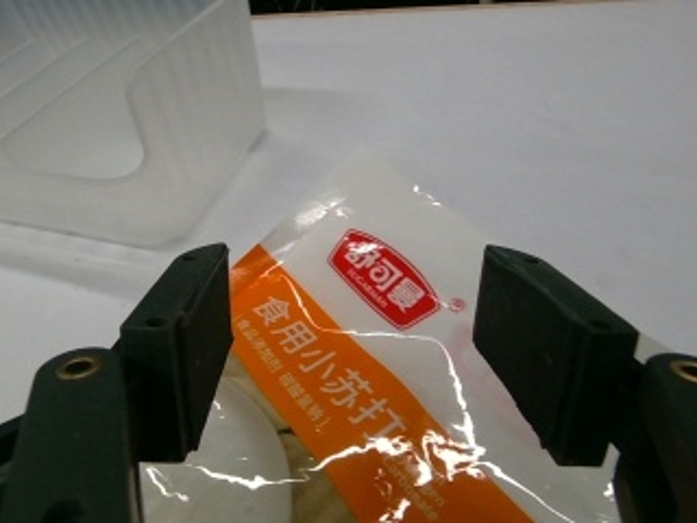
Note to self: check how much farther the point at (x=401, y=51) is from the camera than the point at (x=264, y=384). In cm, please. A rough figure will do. 21
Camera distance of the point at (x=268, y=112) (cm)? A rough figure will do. 33
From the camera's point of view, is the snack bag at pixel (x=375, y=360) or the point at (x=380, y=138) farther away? point at (x=380, y=138)
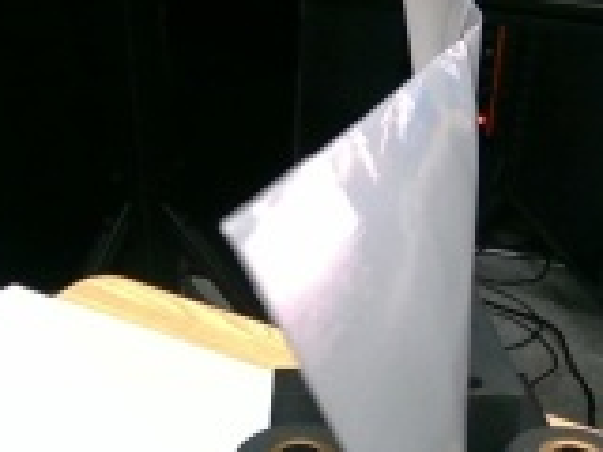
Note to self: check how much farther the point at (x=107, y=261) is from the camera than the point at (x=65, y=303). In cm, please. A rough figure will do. 99
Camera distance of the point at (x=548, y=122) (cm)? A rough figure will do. 180
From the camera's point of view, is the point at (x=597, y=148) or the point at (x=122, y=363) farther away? point at (x=597, y=148)
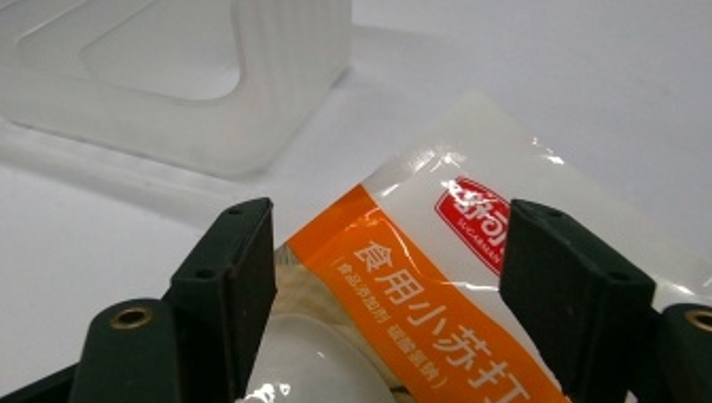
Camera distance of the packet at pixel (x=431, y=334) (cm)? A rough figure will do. 14
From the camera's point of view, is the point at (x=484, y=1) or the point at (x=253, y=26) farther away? point at (x=484, y=1)
